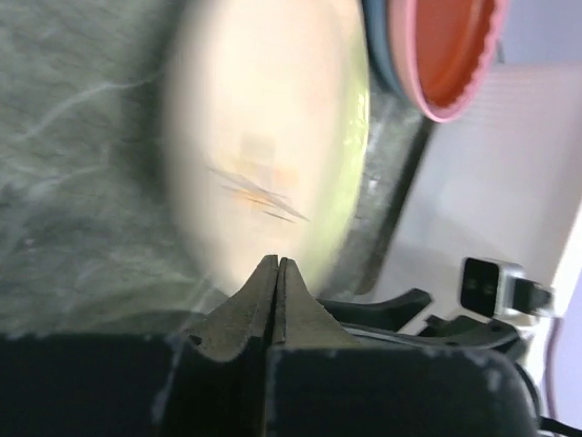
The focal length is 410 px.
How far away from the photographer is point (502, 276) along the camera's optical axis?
292 millimetres

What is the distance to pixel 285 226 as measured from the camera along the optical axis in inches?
11.94

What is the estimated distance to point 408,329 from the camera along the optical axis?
0.34 metres

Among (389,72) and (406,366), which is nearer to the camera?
(406,366)

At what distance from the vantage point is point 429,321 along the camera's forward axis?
0.32 meters

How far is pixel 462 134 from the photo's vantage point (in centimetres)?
38.6

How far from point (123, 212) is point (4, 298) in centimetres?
6.3

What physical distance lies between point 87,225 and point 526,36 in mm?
583

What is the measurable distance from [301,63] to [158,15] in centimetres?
10.0

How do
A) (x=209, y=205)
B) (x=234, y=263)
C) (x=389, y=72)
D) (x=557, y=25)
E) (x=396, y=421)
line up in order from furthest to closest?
(x=557, y=25), (x=389, y=72), (x=234, y=263), (x=209, y=205), (x=396, y=421)

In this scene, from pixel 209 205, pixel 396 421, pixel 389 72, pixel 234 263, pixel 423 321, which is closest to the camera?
pixel 396 421

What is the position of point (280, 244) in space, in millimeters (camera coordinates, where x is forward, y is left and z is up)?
(305, 8, -19)

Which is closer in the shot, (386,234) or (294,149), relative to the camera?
(294,149)

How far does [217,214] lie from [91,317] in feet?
0.29

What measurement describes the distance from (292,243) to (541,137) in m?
0.23

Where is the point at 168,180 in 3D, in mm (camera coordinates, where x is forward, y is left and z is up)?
(224, 66, 21)

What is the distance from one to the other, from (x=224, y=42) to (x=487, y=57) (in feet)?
0.90

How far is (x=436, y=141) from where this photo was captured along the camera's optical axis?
40.1 cm

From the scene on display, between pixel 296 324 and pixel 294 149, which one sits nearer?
pixel 296 324

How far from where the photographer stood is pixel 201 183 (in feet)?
0.79

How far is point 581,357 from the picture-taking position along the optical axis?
776mm

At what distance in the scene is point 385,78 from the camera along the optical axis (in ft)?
1.06

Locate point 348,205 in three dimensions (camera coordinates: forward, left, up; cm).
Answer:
(36.0, -5.1, 1.1)
